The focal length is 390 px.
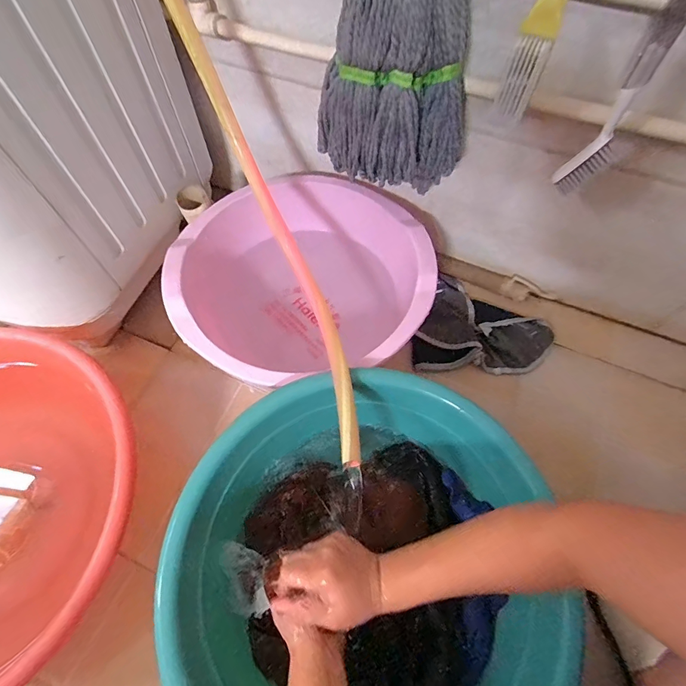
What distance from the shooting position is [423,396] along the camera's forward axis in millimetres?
505

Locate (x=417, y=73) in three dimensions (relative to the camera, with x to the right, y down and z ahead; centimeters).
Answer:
(8.2, -29.7, 43.4)

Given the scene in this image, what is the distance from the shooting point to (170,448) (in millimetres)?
723

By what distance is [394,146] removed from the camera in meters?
0.493

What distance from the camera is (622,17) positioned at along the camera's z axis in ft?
1.324

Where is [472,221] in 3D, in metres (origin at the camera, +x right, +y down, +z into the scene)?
(0.228, -0.216, 0.697)

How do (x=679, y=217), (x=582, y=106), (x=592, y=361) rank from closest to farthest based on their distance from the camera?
(x=582, y=106) < (x=679, y=217) < (x=592, y=361)

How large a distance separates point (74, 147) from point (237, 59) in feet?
1.051

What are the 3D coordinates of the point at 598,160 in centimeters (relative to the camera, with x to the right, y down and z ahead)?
(30.8, -22.0, 47.5)

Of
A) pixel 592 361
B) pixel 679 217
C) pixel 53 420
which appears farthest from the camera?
pixel 592 361

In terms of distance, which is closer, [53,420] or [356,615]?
[356,615]

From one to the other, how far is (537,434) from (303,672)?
0.491 metres

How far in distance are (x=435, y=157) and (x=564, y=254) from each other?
1.051 feet

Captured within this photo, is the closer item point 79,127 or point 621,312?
point 79,127

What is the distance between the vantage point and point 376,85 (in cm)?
44.6

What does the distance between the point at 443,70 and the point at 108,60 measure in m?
0.399

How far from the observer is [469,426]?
1.612 ft

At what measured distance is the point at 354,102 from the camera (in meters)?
0.465

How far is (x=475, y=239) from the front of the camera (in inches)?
28.57

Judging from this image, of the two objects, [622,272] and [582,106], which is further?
[622,272]

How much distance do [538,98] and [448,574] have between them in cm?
55.6

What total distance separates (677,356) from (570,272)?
0.892ft

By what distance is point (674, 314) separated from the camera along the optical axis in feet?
2.378
